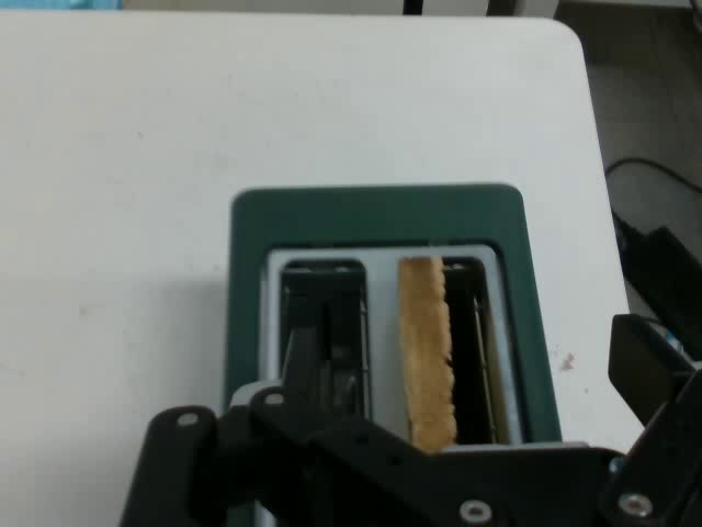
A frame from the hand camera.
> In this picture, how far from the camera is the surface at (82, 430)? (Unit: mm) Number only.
415
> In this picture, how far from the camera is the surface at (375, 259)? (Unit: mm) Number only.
279
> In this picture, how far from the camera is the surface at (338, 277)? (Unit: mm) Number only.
285
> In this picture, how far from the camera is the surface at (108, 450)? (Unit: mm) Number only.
410
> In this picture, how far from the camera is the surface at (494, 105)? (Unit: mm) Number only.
526
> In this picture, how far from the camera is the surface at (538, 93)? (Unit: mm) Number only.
532
